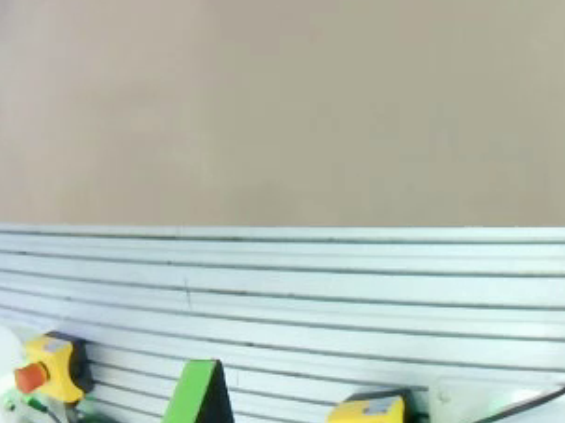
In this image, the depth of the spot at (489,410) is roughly 23.7 inches.
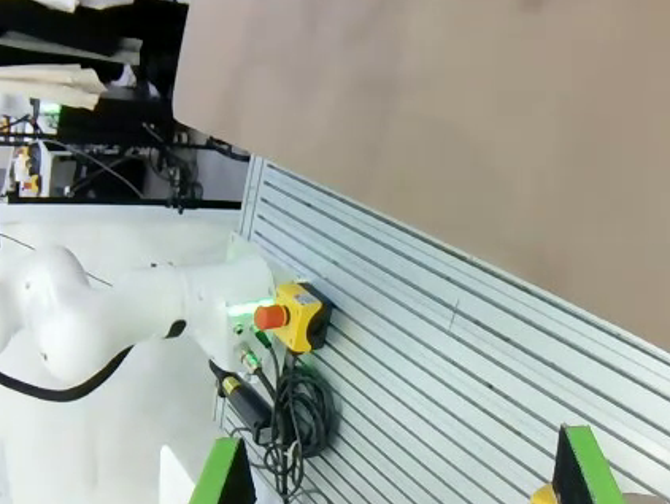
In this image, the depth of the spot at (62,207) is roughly 42.8 inches.
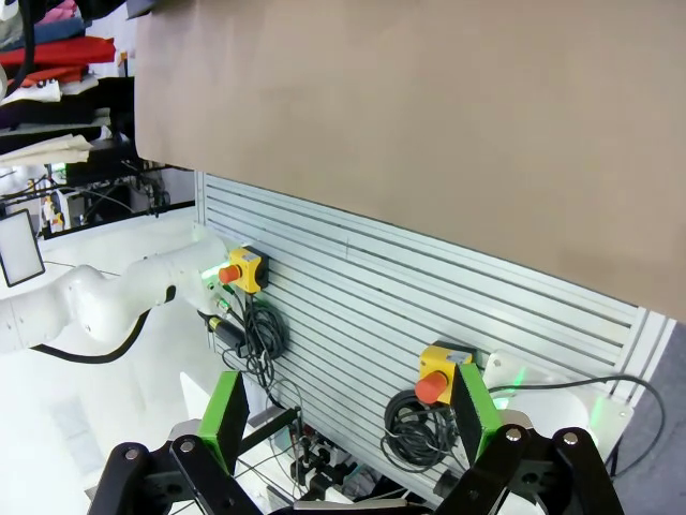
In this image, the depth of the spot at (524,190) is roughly 13.2 inches.
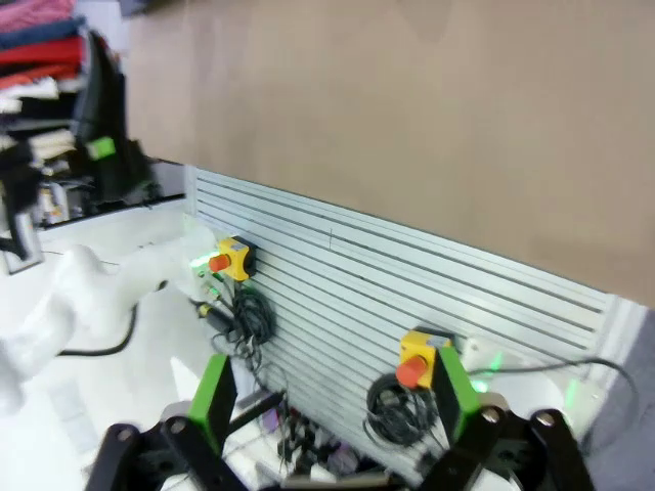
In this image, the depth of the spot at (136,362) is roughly 47.8 inches.
